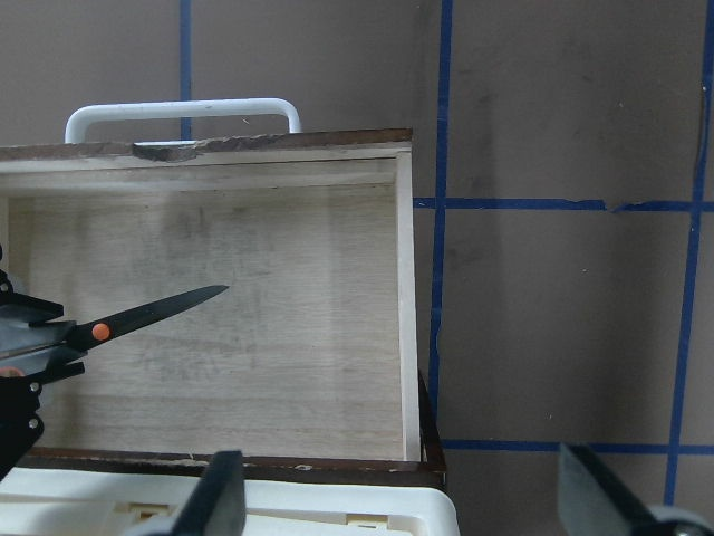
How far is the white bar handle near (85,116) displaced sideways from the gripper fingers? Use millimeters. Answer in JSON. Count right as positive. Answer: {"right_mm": -203}
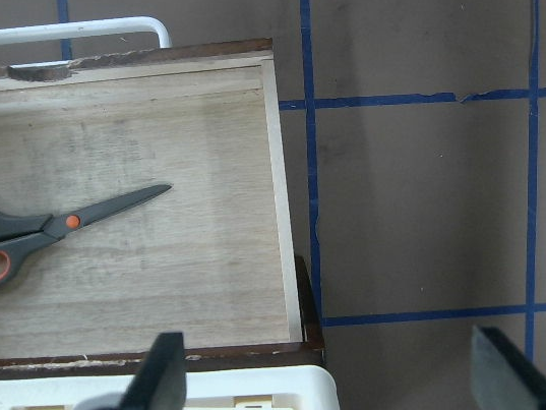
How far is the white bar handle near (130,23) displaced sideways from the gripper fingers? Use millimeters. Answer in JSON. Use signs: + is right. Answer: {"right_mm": -131}
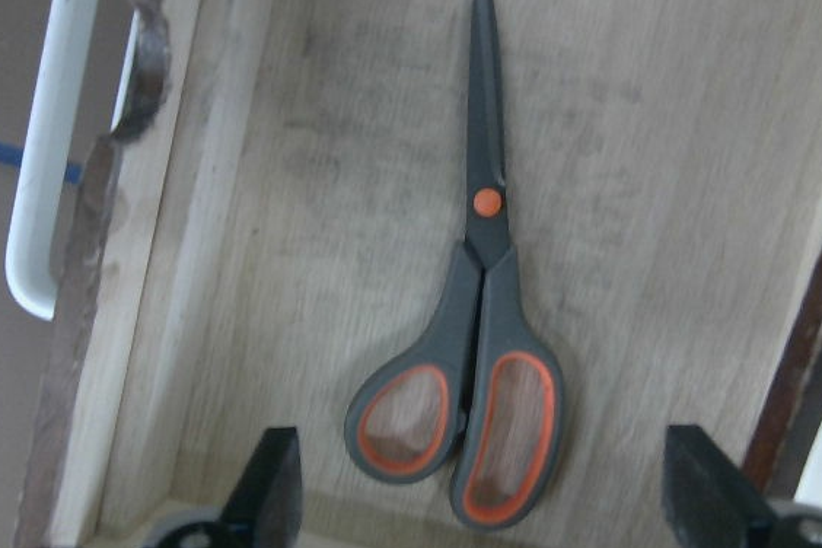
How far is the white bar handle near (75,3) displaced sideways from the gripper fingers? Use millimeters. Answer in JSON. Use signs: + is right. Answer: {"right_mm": -125}
